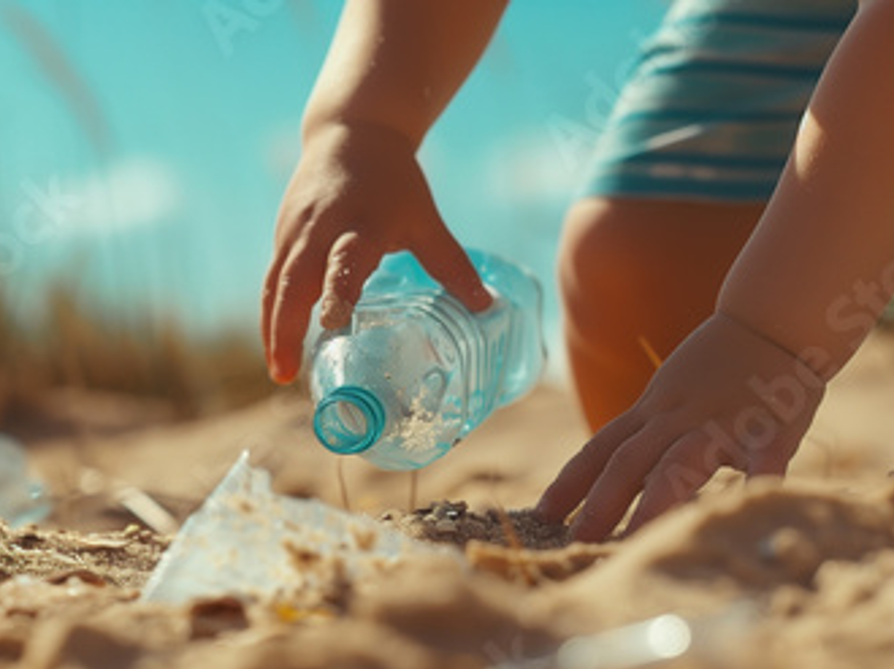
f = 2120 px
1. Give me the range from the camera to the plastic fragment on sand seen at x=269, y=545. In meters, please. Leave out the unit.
0.659
